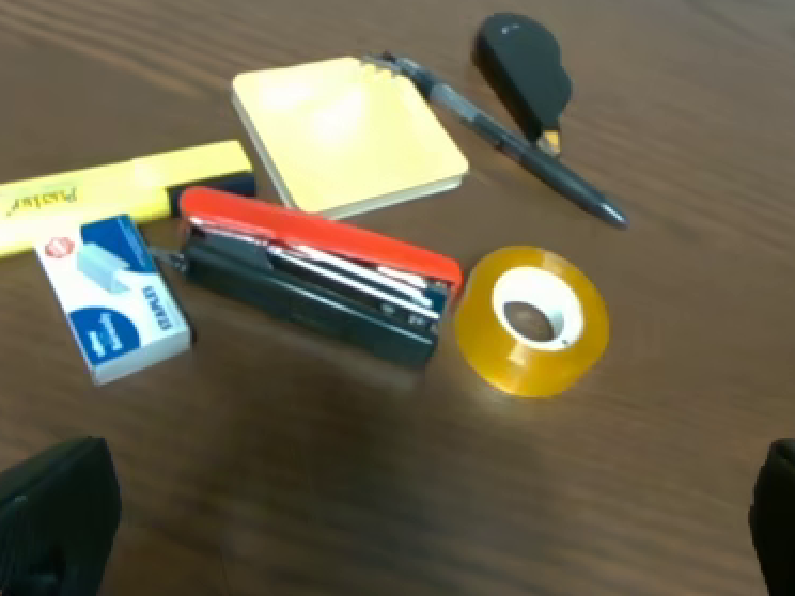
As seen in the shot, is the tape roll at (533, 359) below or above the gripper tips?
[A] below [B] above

B

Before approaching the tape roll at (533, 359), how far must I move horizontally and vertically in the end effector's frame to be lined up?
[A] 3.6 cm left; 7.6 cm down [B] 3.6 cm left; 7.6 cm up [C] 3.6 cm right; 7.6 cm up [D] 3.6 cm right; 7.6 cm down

D

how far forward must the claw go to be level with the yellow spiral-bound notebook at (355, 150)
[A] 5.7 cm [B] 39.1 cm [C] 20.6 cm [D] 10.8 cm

C

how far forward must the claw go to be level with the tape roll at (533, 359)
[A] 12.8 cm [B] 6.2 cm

A

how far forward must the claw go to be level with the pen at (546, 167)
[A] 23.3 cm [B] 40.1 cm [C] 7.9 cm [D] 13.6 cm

A

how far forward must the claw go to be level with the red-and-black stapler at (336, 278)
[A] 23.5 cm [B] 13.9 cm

B

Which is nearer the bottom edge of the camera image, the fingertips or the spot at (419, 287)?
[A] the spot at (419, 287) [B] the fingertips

B

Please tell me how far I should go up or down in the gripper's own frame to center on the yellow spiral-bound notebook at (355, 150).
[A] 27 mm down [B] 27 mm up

A

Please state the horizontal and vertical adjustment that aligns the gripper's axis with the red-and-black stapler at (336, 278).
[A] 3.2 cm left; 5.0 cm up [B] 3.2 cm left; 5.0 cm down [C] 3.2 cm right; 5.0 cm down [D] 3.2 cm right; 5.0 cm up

B

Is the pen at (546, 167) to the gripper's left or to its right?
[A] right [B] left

A

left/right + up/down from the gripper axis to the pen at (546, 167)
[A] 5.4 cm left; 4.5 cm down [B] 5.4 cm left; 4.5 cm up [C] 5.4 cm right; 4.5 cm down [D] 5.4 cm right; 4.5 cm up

C

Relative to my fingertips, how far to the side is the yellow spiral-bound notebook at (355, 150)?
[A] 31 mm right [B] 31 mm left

B

